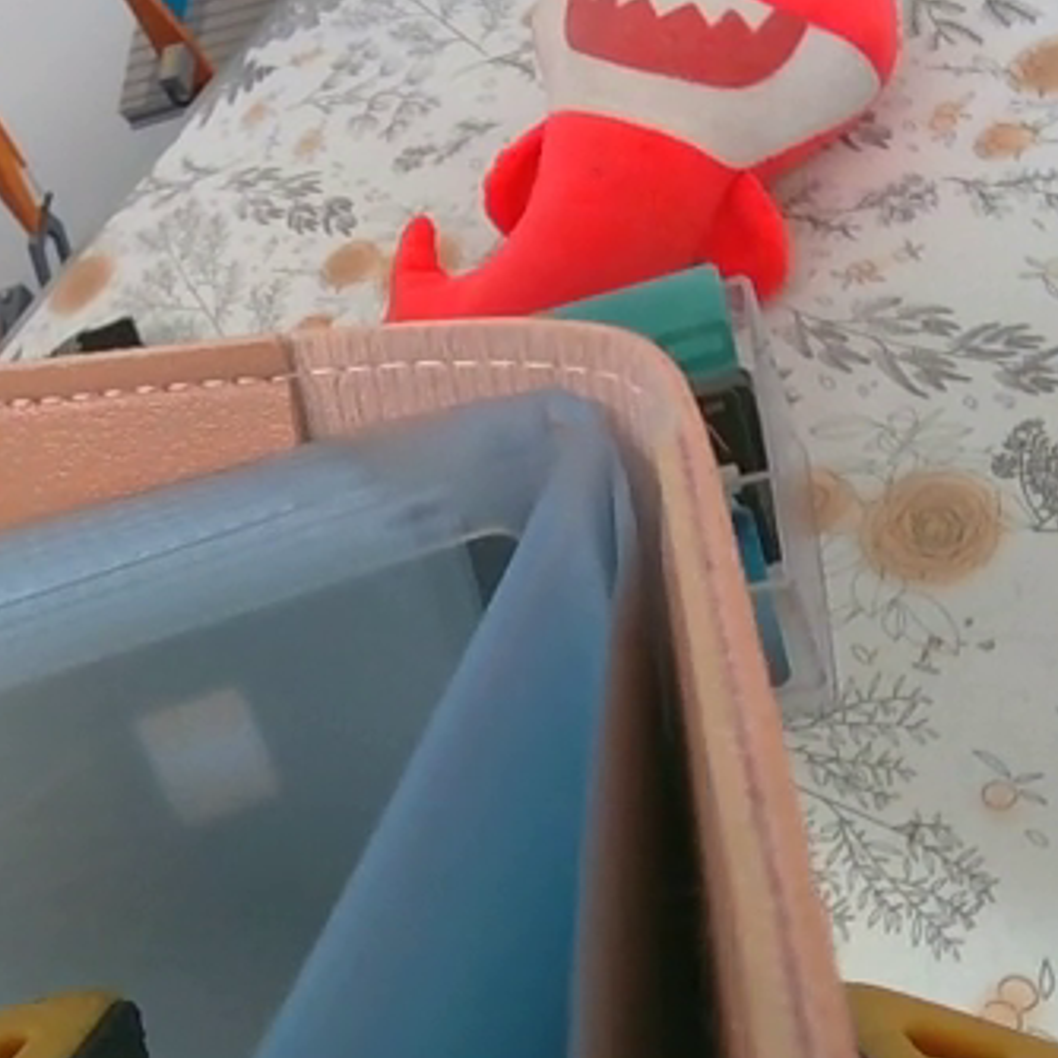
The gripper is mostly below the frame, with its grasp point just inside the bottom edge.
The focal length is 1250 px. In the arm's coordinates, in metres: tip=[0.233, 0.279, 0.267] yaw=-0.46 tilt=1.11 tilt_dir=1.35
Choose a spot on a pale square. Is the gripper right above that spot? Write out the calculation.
Pale square: at (210, 752)
Where the gripper would land: (464, 1051)
Gap right in the image: about -0.014 m
Gap up in the image: about 0.020 m
Image right, in the arm's axes = (cos(yaw), sin(yaw)) = (cos(-0.46), sin(-0.46)) = (0.896, -0.444)
Image up, in the arm's axes = (-sin(yaw), cos(yaw)) = (0.444, 0.896)
Move = gap right * image right + gap up * image up = -0.014 * (0.896, -0.444) + 0.020 * (0.444, 0.896) = (-0.004, 0.024) m
New position = tip + move = (0.233, 0.279) + (-0.004, 0.024) = (0.229, 0.303) m
Distance to move = sqrt((-0.004)^2 + 0.024^2) = 0.024 m
Lined up (within 0.02 m)? 0.024 >= 0.02, so no
